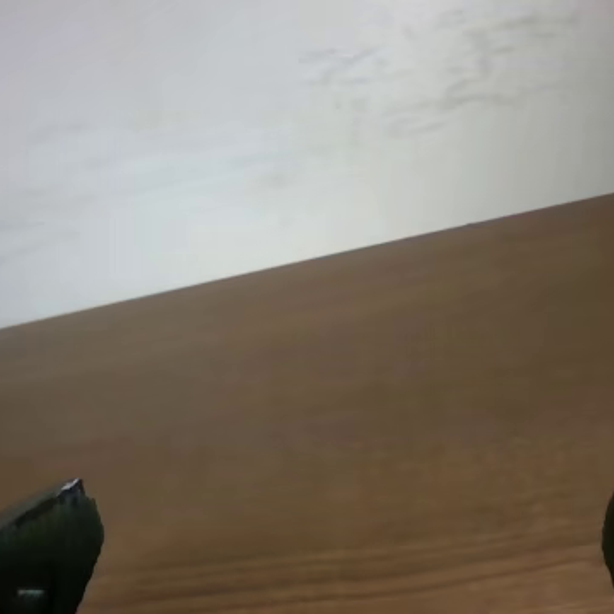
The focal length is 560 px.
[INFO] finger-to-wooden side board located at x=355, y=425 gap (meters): 0.28
